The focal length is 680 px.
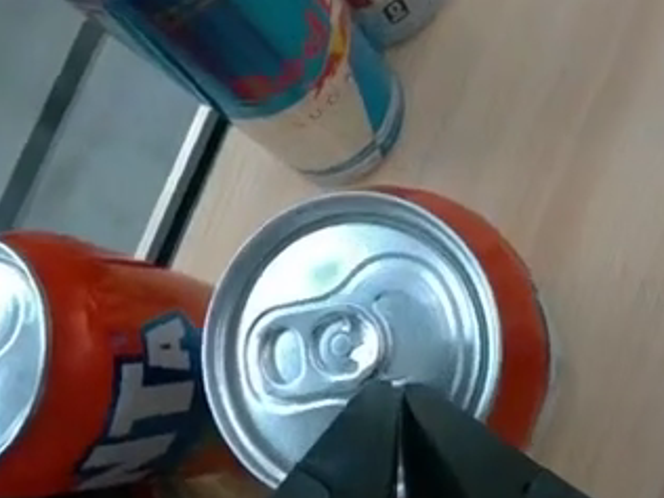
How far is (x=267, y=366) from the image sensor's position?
12.1 cm

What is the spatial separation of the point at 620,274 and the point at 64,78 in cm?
155.4

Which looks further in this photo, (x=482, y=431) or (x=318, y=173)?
(x=318, y=173)

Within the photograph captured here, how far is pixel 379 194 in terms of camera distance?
12.1 cm

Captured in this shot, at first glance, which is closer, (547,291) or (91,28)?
(547,291)

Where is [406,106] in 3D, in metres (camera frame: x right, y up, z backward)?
(0.028, 0.053, -0.256)

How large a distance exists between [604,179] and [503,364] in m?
0.136

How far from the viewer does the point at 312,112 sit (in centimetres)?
20.4

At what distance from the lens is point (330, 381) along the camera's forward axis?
11.6 cm

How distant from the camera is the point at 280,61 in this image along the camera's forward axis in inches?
7.07

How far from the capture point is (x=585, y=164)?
22.8 centimetres

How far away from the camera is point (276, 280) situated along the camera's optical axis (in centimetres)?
12.6

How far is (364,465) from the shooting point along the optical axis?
0.241ft

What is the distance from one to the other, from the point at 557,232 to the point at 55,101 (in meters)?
1.528

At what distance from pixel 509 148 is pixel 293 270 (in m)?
0.137

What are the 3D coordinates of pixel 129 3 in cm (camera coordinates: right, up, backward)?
(-4.2, 5.1, -14.5)

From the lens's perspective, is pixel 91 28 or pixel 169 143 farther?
pixel 91 28

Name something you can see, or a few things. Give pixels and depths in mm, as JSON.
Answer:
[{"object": "blue can", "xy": [225, 13], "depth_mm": 157}]
